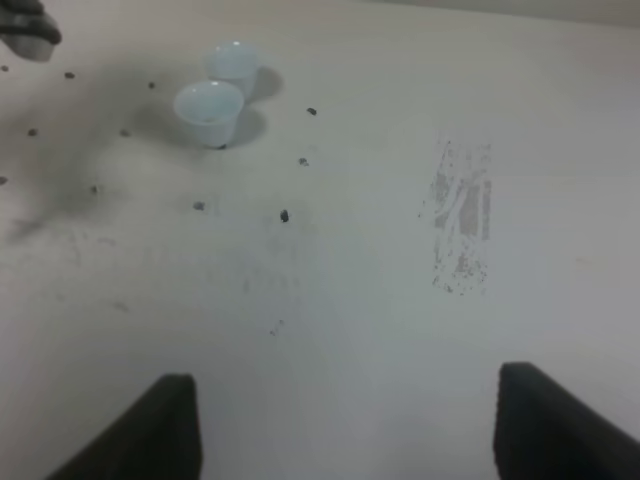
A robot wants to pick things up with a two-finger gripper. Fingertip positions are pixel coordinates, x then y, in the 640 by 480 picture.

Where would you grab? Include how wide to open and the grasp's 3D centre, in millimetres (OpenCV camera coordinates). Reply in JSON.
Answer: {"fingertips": [[168, 131], [257, 118]], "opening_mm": 88, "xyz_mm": [-106, -98, 499]}

